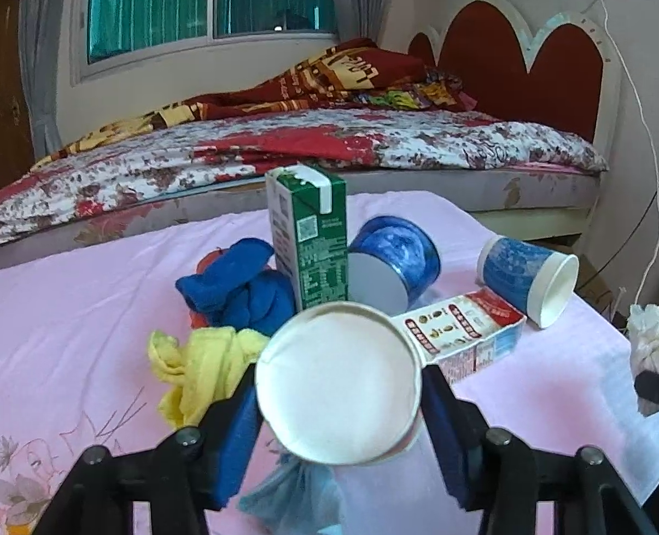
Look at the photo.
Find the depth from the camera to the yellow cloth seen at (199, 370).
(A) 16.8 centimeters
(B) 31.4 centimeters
A
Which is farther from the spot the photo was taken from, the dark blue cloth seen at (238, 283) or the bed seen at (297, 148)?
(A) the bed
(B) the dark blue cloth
A
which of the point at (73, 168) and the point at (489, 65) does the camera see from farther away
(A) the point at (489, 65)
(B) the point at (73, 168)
A
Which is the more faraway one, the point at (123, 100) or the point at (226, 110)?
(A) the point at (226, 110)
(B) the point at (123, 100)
B
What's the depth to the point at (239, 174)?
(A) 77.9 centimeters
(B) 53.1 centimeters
B
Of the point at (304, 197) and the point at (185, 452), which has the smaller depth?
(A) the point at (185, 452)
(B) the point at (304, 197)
A
